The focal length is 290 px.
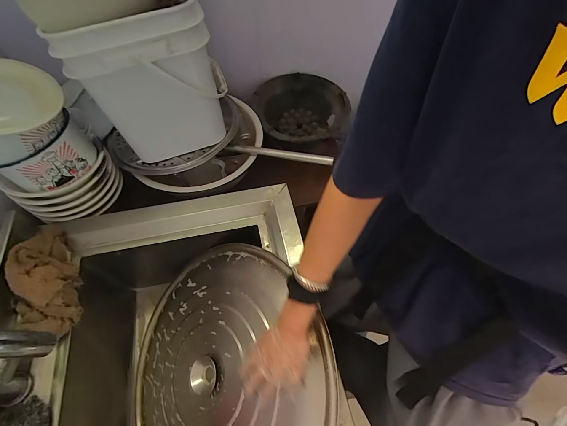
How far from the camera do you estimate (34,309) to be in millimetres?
494

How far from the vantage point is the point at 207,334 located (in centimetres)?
58.4

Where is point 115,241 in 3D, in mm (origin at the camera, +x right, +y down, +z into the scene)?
(-358, 60, 610)

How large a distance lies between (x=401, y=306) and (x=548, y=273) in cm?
24.5

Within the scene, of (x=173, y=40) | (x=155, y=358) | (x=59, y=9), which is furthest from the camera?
(x=155, y=358)

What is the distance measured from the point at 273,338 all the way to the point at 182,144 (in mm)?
469

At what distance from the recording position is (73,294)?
528 mm

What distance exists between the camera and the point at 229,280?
60.5 cm

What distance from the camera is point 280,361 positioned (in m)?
0.426

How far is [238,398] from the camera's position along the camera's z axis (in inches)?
19.72

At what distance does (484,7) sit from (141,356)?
84.5 cm

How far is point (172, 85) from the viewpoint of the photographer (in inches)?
20.59

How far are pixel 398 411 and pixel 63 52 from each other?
0.846m

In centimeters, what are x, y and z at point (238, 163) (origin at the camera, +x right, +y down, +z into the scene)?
(-11.8, -13.1, 75.4)

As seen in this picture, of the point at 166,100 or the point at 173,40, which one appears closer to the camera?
the point at 173,40

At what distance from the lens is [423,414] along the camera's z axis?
1.669 feet

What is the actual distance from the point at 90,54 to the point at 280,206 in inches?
16.54

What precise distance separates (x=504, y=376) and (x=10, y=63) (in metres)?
0.910

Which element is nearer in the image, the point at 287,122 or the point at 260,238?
the point at 260,238

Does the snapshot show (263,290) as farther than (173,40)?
Yes

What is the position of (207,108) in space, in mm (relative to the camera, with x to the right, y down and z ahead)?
(-163, -222, 610)

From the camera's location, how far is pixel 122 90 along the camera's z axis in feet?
1.639

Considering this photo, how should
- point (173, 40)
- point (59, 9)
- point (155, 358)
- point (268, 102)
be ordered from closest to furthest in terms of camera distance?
1. point (173, 40)
2. point (59, 9)
3. point (155, 358)
4. point (268, 102)
